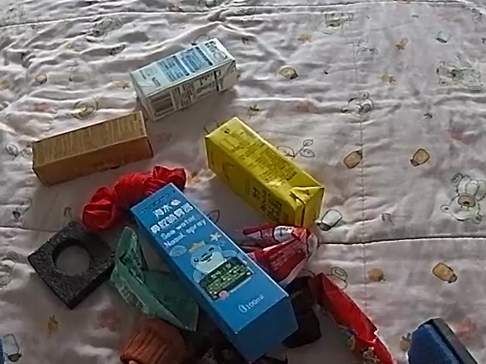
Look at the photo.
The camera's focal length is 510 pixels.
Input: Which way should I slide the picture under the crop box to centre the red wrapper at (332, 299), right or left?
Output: left
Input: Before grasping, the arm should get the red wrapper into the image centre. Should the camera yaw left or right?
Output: right
